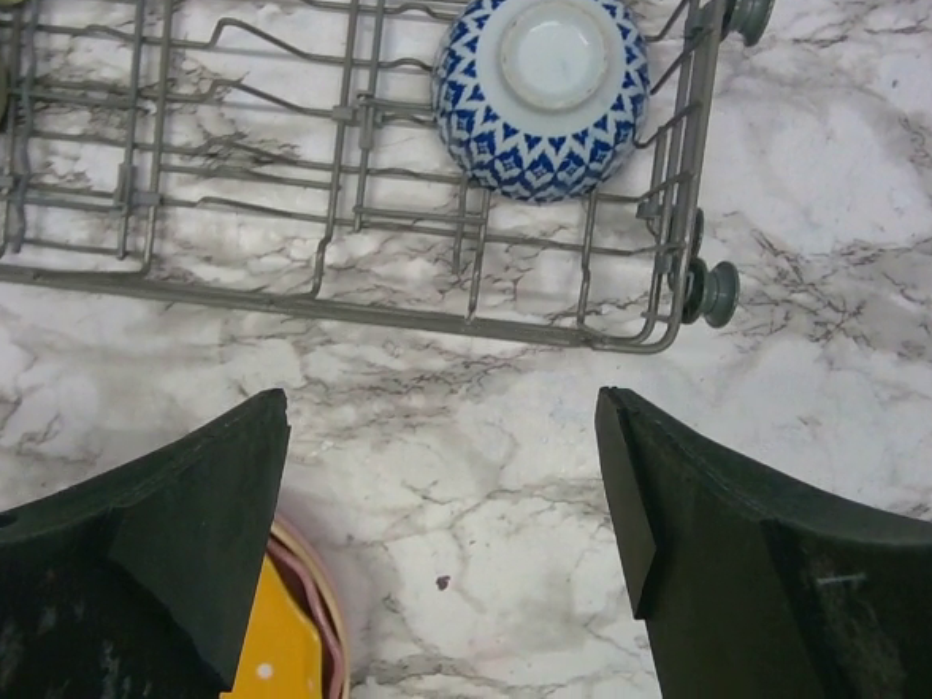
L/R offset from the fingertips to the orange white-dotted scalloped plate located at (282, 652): left: 0.09 metres
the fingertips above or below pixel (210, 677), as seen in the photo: above
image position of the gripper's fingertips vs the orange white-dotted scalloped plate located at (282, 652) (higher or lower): higher
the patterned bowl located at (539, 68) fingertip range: 0.19 metres
